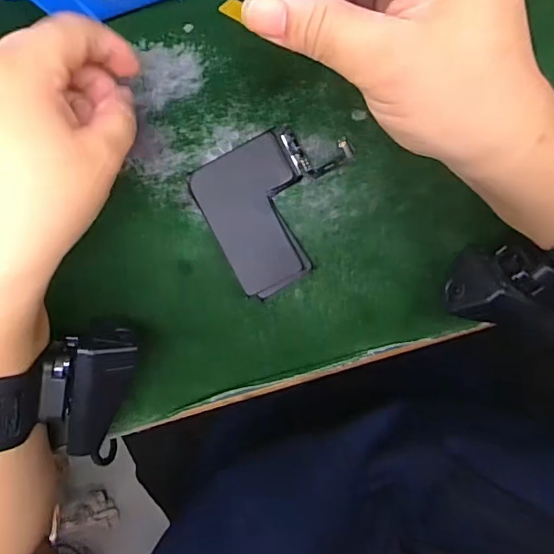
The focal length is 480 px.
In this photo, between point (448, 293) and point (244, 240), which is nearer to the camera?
point (448, 293)

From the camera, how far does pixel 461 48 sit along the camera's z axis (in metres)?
0.147

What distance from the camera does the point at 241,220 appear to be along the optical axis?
0.265 metres

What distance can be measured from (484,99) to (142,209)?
0.624 feet

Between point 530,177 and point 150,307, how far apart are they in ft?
0.674

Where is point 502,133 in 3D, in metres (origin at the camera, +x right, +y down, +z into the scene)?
(0.076, -0.048, 0.160)

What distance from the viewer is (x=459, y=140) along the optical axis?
16.3cm

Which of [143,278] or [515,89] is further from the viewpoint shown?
[143,278]

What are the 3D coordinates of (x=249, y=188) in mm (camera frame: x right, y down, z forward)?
(-15, -48, 263)

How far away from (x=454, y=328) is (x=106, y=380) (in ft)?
0.631

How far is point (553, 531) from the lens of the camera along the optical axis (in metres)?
0.210

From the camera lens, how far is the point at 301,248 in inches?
10.62

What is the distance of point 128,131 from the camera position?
21.6 centimetres

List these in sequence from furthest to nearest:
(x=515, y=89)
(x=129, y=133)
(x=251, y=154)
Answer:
(x=251, y=154), (x=129, y=133), (x=515, y=89)

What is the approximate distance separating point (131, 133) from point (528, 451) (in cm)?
24.5

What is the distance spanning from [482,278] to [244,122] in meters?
0.152

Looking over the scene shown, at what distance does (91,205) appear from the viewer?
0.206 m

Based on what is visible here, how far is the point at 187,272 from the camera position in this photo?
279mm

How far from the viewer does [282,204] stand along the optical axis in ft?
0.896

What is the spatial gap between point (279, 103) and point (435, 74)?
5.22 inches

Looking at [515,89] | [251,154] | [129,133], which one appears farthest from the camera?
[251,154]

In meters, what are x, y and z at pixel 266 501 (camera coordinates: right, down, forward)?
(-0.006, 0.118, 0.252)
